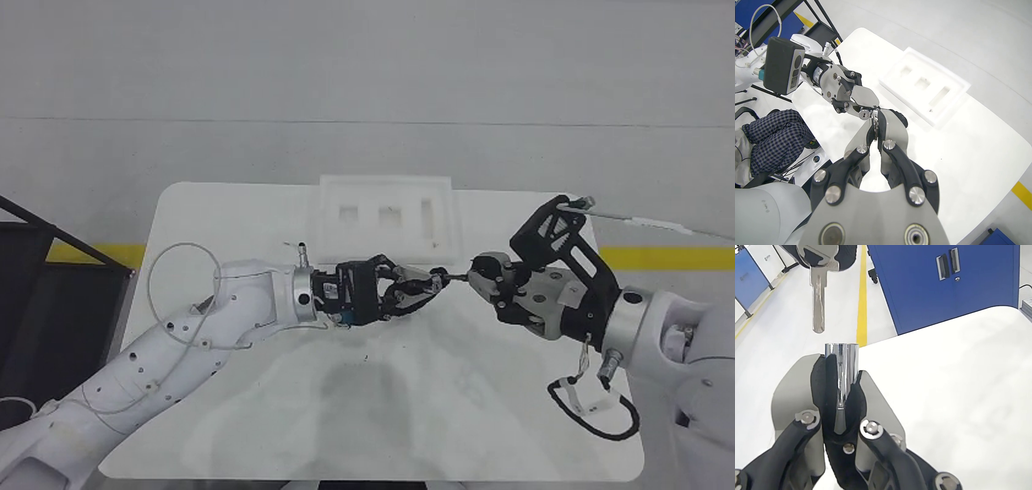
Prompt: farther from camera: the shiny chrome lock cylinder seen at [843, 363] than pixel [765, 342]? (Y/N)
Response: N.

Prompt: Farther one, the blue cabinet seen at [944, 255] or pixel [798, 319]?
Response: Pixel [798, 319] is more distant.

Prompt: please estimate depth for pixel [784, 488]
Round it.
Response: It's 0.06 metres away.

